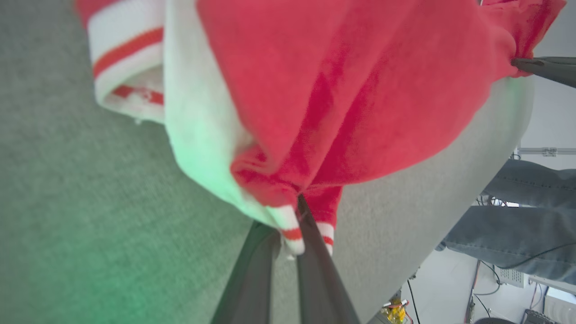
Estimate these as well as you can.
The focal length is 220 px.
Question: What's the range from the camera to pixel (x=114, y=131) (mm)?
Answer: 76

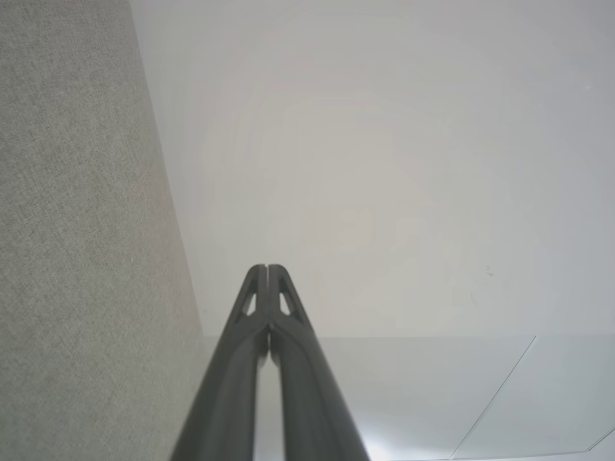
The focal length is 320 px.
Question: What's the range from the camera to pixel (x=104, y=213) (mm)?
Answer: 215

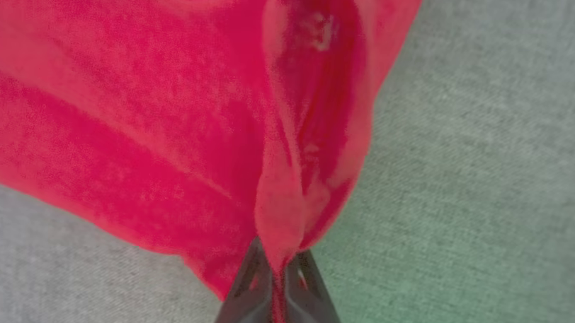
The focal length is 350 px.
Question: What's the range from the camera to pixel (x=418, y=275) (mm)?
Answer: 101

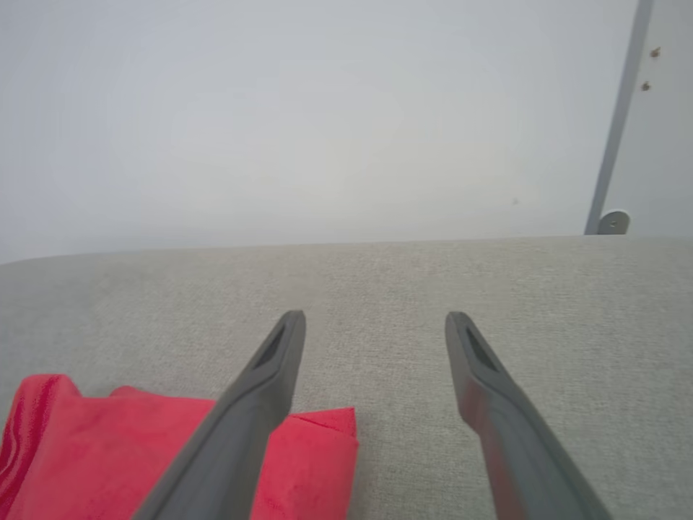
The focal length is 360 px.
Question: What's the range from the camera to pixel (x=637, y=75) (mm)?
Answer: 404

